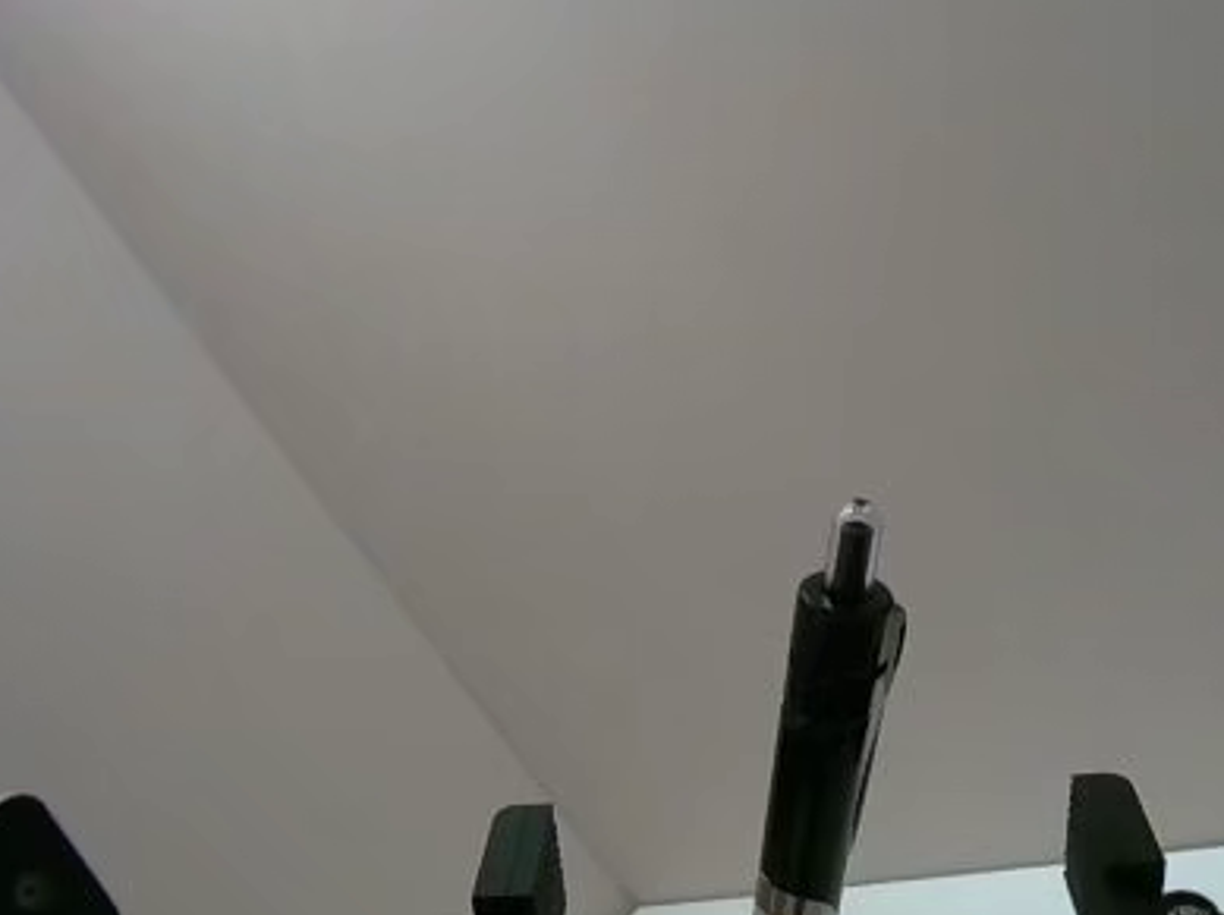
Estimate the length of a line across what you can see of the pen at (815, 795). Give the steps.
True span ≈ 1.1 cm
Edges: (772, 789), (862, 802)
Apparent span = √((862 - 772)² + (802 - 789)²) = 91 px
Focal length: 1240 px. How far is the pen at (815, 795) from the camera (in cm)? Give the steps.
Distance from the camera = focal length × true span / apparent span = 1240 × 1.1 / 91 = 15.0 cm
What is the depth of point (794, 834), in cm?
15.7
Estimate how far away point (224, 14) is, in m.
0.62
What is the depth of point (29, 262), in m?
0.69
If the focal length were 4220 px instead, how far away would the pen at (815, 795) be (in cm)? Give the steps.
Distance from the camera = focal length × true span / apparent span = 4220 × 1.1 / 91 = 51.0 cm
